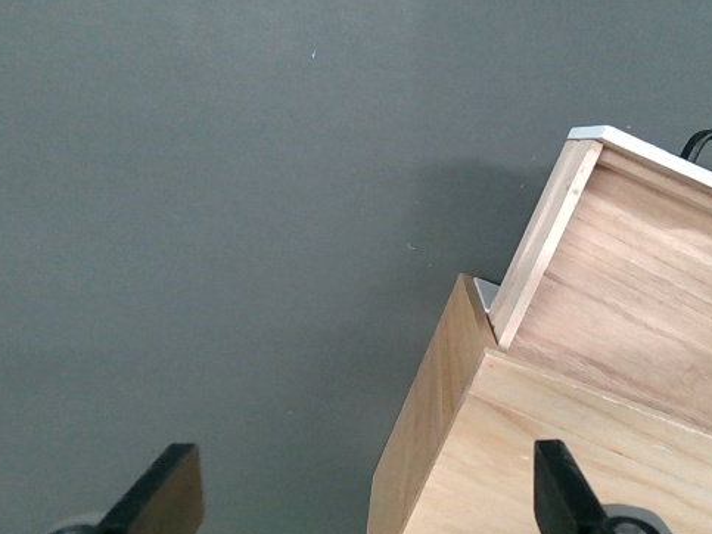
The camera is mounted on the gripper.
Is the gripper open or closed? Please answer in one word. Open
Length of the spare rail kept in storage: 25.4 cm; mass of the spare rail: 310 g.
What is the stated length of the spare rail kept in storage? 25.4 cm
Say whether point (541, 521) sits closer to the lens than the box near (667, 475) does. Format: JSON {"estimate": true}
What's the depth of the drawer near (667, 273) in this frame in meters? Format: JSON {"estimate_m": 0.410}
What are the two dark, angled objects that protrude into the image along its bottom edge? They are the fingers of the gripper.
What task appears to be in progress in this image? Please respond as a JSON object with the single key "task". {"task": "approaching or manipulating a wooden box-like piece of furniture with a gripper"}
